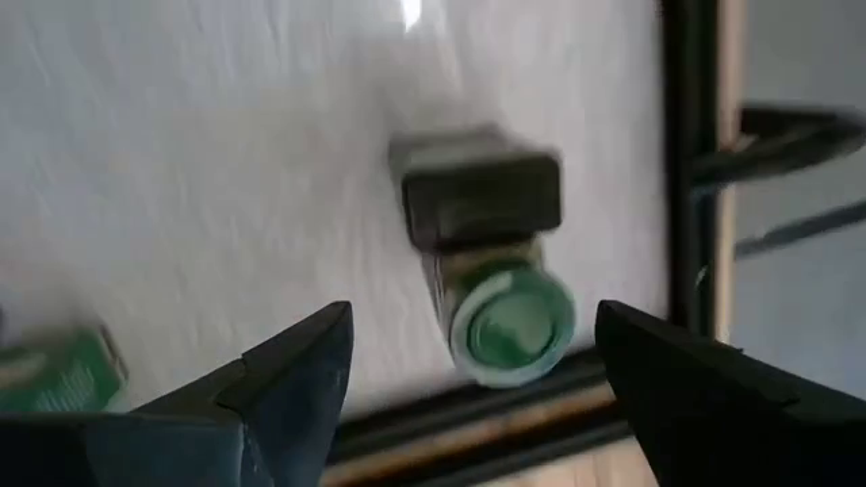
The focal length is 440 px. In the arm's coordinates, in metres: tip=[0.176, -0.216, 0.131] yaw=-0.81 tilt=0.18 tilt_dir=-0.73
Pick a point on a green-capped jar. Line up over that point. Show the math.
Green-capped jar: pixel (508, 321)
Spot straight below the gripper: (443, 250)
Gap right in the picture ≈ 0.018 m
Gap up in the picture ≈ -0.019 m
Picture right, in the arm's axes = (cos(yaw), sin(yaw)) = (cos(-0.81), sin(-0.81)) = (0.689, -0.724)
Picture up, in the arm's axes = (-sin(yaw), cos(yaw)) = (0.724, 0.689)
Move = gap right * picture right + gap up * picture up = 0.018 * (0.689, -0.724) + (-0.019) * (0.724, 0.689) = (-0.001, -0.026) m
New position = tip + move = (0.176, -0.216) + (-0.001, -0.026) = (0.175, -0.242) m
Distance to move = sqrt((-0.001)^2 + (-0.026)^2) = 0.026 m
Lined up already (within 0.02 m)? 0.026 >= 0.02, so no
